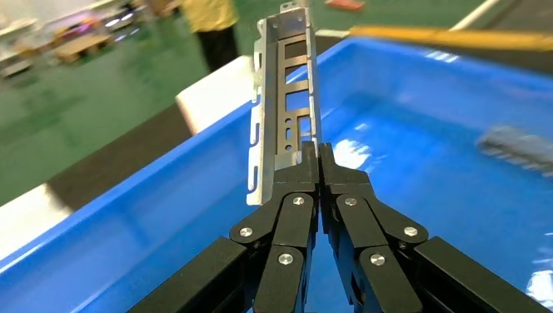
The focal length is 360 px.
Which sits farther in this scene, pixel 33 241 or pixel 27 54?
pixel 27 54

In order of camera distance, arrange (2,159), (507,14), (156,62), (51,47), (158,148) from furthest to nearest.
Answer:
(51,47)
(156,62)
(2,159)
(507,14)
(158,148)

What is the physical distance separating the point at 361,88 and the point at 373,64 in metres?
0.037

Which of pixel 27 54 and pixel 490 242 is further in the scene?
pixel 27 54

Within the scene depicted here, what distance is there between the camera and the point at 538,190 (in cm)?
30.2

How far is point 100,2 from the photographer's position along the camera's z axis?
5.486 m

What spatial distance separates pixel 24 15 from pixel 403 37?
6020 mm

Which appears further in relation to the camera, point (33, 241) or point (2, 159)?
point (2, 159)

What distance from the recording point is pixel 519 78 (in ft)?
1.084

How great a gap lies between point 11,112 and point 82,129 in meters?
1.113

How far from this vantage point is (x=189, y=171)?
33.3cm

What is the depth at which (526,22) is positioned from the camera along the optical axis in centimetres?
103.7

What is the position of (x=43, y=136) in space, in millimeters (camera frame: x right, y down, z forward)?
(-2235, -197, 3591)

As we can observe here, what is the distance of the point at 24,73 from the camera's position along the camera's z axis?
4.752 metres

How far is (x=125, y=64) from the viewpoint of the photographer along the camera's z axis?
4478 mm

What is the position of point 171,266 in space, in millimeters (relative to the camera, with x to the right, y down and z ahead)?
(-89, 94, 315)

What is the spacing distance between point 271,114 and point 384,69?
0.283m

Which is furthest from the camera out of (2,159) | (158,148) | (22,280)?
(2,159)

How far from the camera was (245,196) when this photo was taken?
36.3 centimetres

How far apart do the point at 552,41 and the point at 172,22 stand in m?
5.393

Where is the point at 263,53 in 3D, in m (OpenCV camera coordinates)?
(-0.008, -0.063, 0.222)

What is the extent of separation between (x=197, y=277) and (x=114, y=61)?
5.083 metres

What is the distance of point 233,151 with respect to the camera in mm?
362
